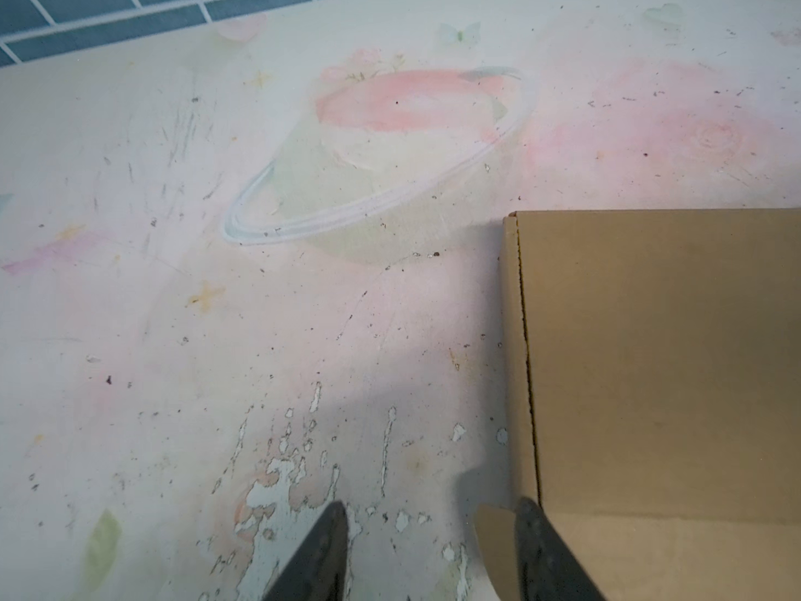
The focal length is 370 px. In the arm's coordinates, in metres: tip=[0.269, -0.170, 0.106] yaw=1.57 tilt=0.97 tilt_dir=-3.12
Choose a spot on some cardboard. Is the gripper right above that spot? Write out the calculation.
Cardboard: pixel (739, 352)
Where the gripper would land: (430, 519)
Error right in the image ≈ 0.141 m
Error up in the image ≈ 0.060 m
Image right, in the arm's axes = (cos(yaw), sin(yaw)) = (cos(1.57), sin(1.57)) = (0.001, 1.000)
Image up, in the arm's axes = (-sin(yaw), cos(yaw)) = (-1.000, 0.001)
Move = error right × image right + error up × image up = 0.141 × (0.001, 1.000) + 0.060 × (-1.000, 0.001) = (-0.060, 0.141) m
New position = tip + move = (0.269, -0.170) + (-0.060, 0.141) = (0.209, -0.029) m
Length of the move = √((-0.060)² + 0.141²) = 0.153 m
Lined up (within 0.02 m)? 0.153 ≥ 0.02, so no
